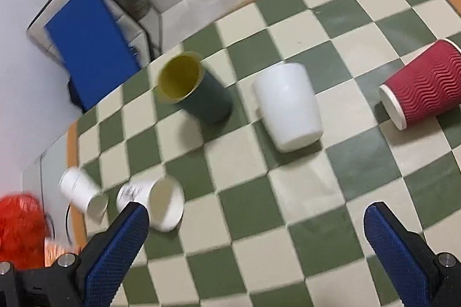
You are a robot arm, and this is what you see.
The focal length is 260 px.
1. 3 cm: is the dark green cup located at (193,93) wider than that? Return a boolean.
true
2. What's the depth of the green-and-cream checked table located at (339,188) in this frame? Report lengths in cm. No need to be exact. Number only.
31
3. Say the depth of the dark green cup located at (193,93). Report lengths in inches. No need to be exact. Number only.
12
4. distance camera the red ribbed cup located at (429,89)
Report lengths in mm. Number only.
242
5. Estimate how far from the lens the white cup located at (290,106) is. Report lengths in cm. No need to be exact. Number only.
29
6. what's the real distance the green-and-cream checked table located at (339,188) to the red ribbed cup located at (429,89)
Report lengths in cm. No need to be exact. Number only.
16
